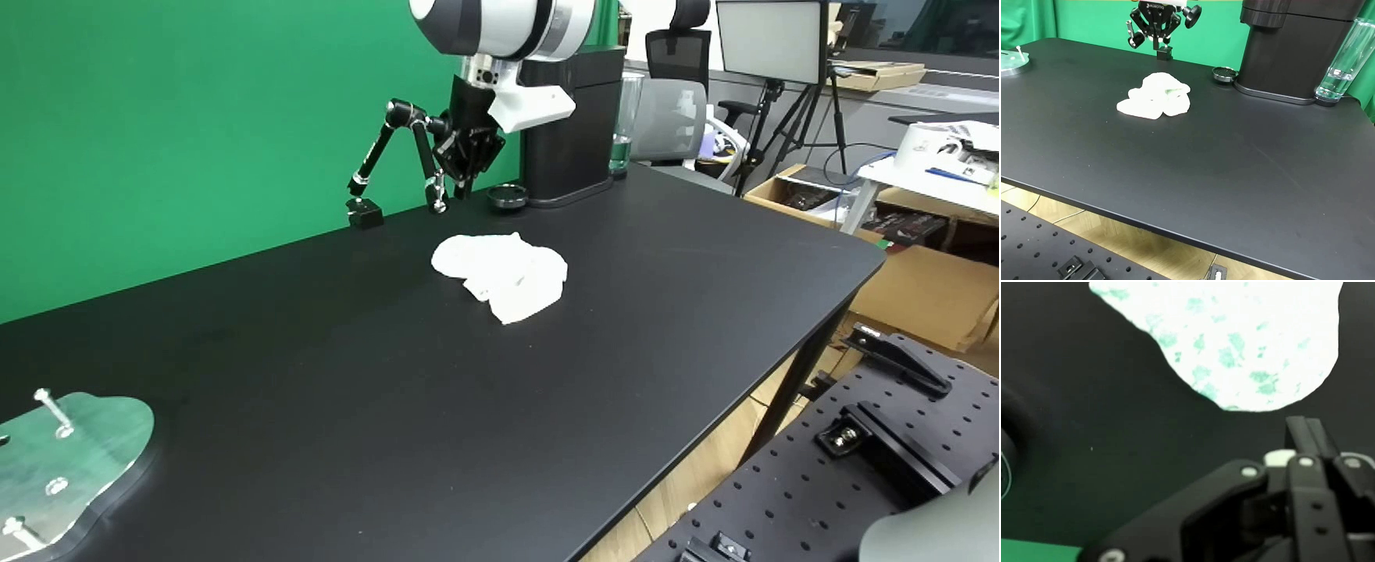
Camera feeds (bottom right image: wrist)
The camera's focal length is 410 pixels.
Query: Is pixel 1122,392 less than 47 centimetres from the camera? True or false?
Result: True
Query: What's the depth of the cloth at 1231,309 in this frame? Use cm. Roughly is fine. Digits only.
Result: 21
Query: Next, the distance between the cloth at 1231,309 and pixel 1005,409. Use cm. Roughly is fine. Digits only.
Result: 19
